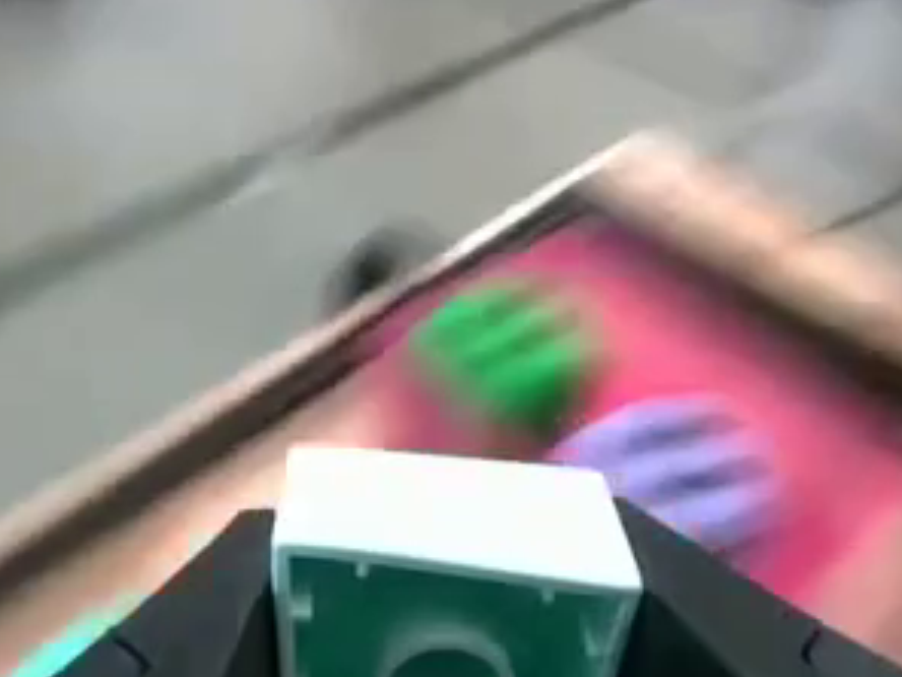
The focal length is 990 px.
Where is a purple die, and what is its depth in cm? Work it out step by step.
Position in the image: (671, 462)
Opposite edges: (605, 414), (777, 513)
Apparent size = √((777 − 605)² + (513 − 414)²) = 198 px
Physical size ≈ 9.2 cm
Depth = focal length × physical size / apparent size = 990 × 9.2 / 198 = 46.0 cm
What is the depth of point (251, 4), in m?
2.957
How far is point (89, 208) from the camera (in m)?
2.179
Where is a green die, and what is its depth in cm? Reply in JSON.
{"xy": [504, 349], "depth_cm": 52.4}
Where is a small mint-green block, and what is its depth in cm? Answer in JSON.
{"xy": [443, 644], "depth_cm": 8.3}
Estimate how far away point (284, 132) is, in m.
2.468
